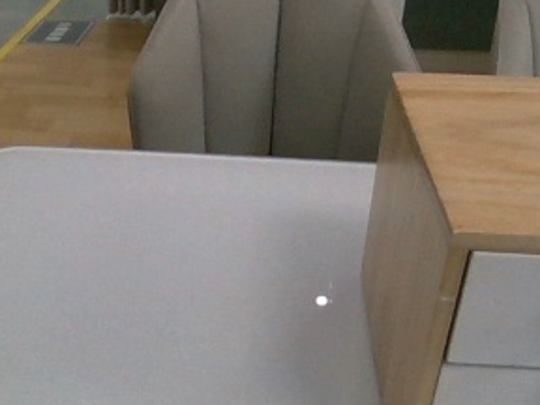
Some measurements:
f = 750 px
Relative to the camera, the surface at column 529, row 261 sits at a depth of 42 centimeters.
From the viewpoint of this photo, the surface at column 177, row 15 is 118 centimeters away.
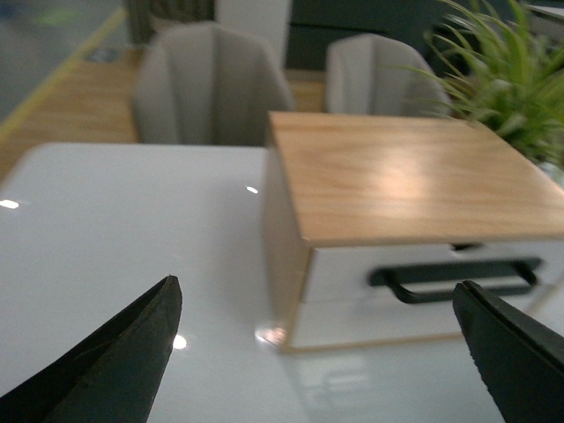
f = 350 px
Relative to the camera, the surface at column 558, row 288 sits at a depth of 43 centimeters.
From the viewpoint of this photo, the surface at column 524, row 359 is 8 centimeters away.
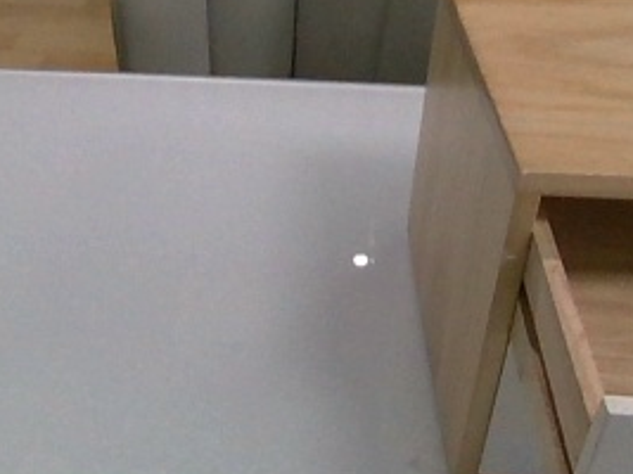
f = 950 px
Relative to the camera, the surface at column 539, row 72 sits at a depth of 49 centimeters.
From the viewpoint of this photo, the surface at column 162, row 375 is 60 centimeters away.
